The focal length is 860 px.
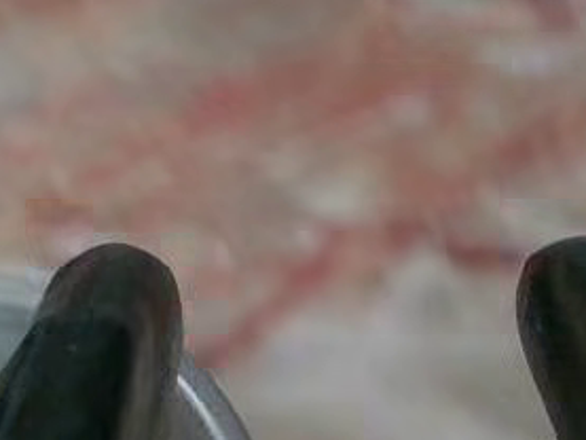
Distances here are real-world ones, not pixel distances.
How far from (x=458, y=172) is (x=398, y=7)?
6.23 inches

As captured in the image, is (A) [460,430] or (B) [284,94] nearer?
(A) [460,430]

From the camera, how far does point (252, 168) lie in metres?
0.32

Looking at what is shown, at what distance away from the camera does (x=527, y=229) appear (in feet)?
0.85

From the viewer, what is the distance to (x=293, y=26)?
1.396 feet

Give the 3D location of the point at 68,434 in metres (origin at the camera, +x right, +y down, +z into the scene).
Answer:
(-0.017, 0.016, 0.061)

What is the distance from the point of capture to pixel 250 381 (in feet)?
0.72

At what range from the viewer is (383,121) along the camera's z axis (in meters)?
0.33

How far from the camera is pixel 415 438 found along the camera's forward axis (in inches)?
7.74

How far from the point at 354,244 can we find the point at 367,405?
0.225 feet

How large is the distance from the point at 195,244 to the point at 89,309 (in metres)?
0.20

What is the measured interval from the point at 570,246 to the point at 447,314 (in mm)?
135

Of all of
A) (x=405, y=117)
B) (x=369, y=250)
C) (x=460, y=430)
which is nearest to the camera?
(x=460, y=430)

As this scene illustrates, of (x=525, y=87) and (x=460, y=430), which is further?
(x=525, y=87)

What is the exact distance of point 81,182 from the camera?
1.069 ft

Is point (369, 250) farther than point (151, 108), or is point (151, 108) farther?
point (151, 108)

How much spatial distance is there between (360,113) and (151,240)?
0.10 meters

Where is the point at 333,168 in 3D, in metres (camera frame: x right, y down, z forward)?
(0.014, -0.018, 0.307)

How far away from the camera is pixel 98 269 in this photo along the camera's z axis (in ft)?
0.28

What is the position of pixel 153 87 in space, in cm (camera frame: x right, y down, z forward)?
(-6.4, -6.0, 39.2)

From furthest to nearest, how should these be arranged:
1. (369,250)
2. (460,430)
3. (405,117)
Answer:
1. (405,117)
2. (369,250)
3. (460,430)

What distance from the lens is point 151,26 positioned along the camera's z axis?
46.4 cm

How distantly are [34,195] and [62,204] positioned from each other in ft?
0.06
